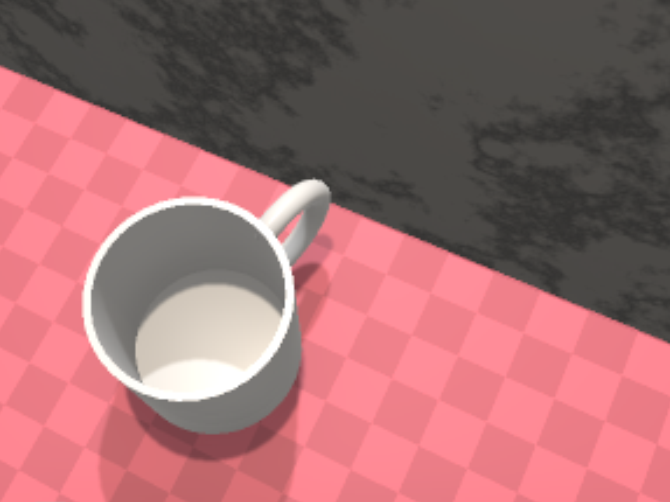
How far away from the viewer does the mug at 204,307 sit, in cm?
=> 36.2 cm.
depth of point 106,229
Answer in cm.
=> 37.9 cm.
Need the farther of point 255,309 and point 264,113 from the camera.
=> Point 264,113.
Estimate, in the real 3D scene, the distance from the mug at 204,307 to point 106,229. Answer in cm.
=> 6.4 cm.
